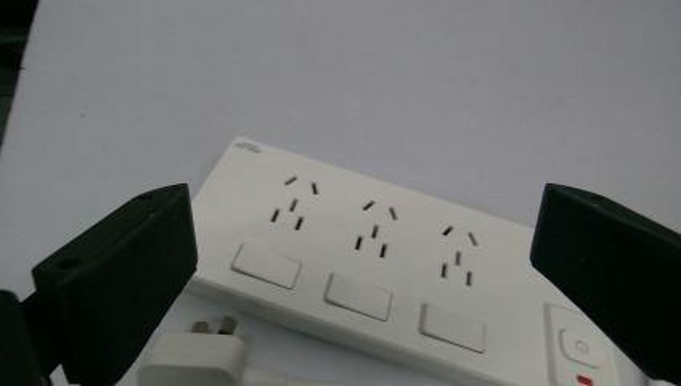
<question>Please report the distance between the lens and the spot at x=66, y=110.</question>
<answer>Estimated at 230 millimeters.</answer>
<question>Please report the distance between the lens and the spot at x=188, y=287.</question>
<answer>Estimated at 164 millimeters.</answer>
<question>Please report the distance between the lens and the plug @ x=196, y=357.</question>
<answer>Estimated at 125 millimeters.</answer>
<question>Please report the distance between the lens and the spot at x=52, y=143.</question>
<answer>Estimated at 213 millimeters.</answer>
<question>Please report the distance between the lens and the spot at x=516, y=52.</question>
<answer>Estimated at 339 millimeters.</answer>
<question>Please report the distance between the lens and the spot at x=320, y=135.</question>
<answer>Estimated at 245 millimeters.</answer>
